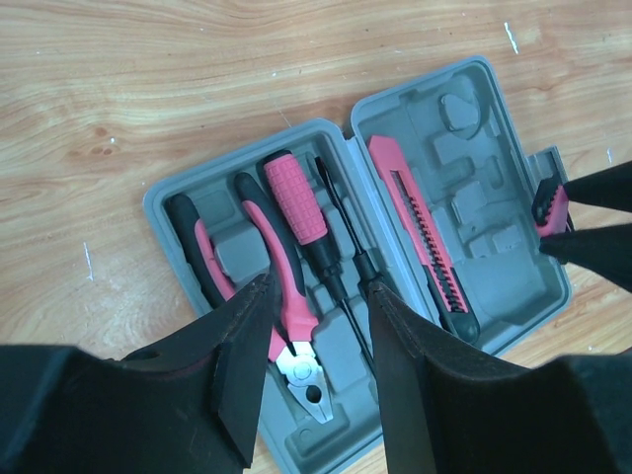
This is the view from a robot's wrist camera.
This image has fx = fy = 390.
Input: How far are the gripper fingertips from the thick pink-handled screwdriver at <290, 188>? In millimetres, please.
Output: My estimate: 93 mm.
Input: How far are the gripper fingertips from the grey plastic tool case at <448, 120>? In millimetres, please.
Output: My estimate: 186 mm.
